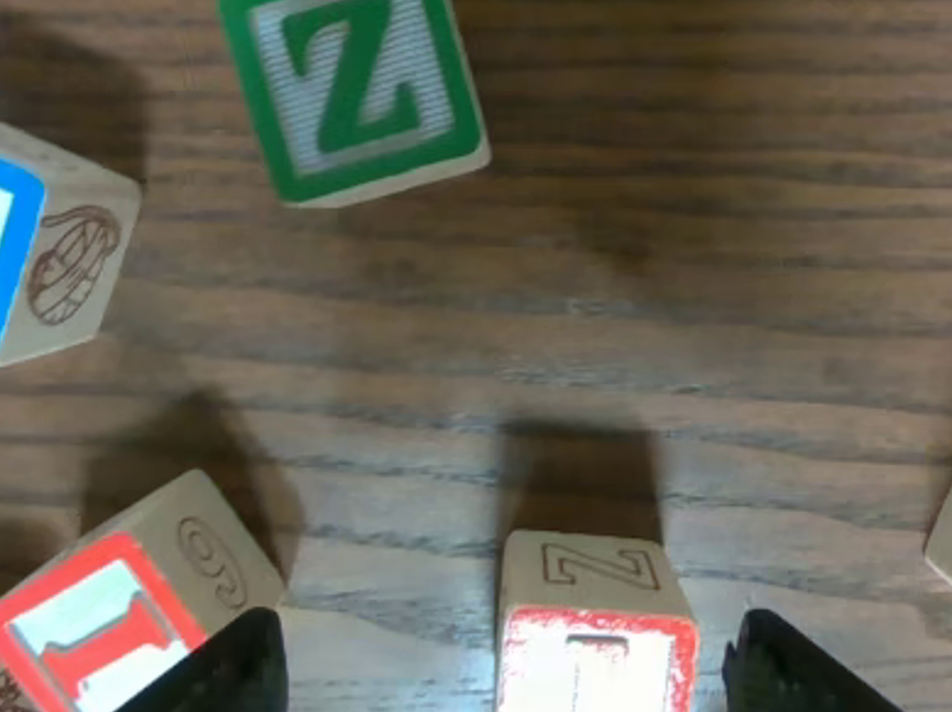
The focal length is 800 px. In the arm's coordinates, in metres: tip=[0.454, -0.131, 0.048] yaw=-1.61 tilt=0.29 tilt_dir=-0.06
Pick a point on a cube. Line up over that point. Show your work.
Cube: pixel (343, 40)
Spot straight below the gripper: (492, 508)
Gap right in the image ≈ -0.020 m
Gap up in the image ≈ 0.075 m
Image right, in the arm's axes = (cos(yaw), sin(yaw)) = (cos(-1.61), sin(-1.61)) = (-0.039, -0.999)
Image up, in the arm's axes = (-sin(yaw), cos(yaw)) = (0.999, -0.039)
Move = gap right × image right + gap up × image up = -0.020 × (-0.039, -0.999) + 0.075 × (0.999, -0.039) = (0.076, 0.017) m
New position = tip + move = (0.454, -0.131) + (0.076, 0.017) = (0.530, -0.114) m
Distance to move = √(0.076² + 0.017²) = 0.078 m
Lined up before the move (within 0.02 m)? 0.078 ≥ 0.02, so no
